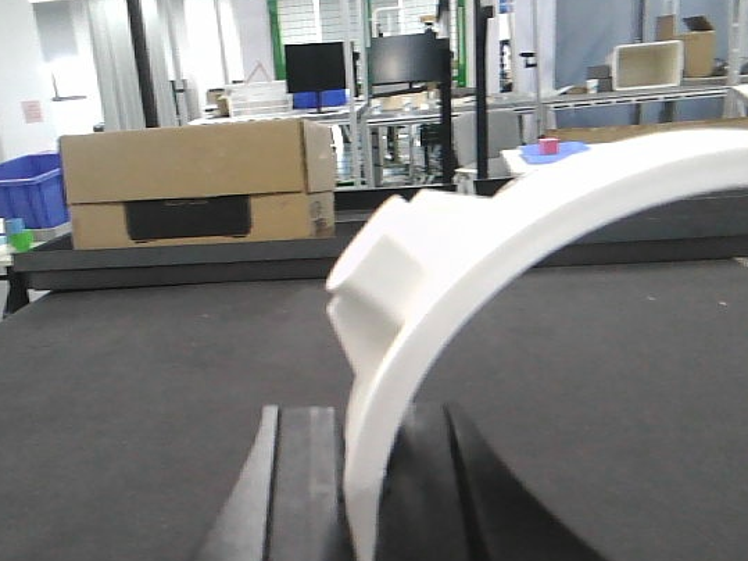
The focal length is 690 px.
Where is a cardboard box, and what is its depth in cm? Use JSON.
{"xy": [224, 181], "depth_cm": 117.2}
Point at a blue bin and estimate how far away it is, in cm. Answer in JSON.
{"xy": [22, 188], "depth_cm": 177.5}
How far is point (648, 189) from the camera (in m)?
0.076
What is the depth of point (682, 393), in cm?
71.9
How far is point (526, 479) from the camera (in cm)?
59.9
